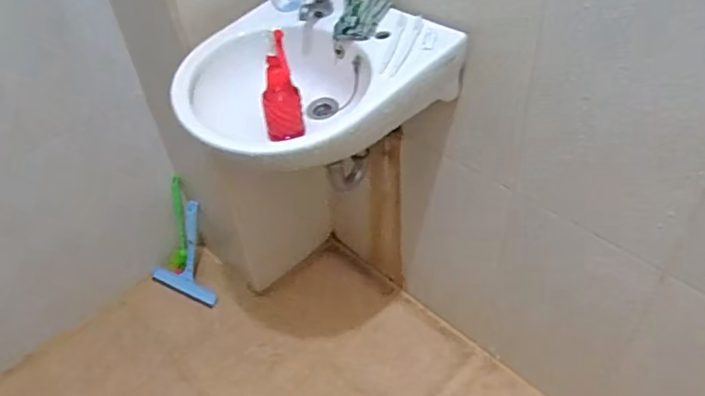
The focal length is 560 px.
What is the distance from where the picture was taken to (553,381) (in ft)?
4.29

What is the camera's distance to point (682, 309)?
0.98 meters

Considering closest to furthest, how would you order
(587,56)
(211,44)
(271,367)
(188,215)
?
(587,56) < (211,44) < (271,367) < (188,215)

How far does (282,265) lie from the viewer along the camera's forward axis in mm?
1682

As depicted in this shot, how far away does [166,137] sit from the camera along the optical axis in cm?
153.9

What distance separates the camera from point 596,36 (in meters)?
0.80

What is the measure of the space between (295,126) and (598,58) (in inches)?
19.59

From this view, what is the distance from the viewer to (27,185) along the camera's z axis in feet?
5.03

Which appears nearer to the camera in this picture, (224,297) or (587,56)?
(587,56)

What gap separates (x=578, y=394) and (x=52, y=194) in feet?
4.80

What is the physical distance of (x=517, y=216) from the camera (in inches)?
43.55

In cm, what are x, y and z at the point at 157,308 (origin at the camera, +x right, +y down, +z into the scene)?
(-56.6, 32.0, 162.1)

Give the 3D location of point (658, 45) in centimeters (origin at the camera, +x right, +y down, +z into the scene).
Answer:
(40.5, -20.2, 74.4)

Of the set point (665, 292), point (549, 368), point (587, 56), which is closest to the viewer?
point (587, 56)

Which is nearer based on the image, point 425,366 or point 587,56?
point 587,56

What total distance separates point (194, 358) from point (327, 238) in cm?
51.9

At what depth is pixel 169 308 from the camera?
1619 millimetres

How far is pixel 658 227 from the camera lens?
0.89 metres

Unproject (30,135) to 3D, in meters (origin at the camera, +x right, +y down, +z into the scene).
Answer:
(-0.853, -0.165, 1.477)

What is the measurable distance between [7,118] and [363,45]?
101.0cm

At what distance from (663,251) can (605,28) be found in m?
0.38

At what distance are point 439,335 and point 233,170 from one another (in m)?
0.73
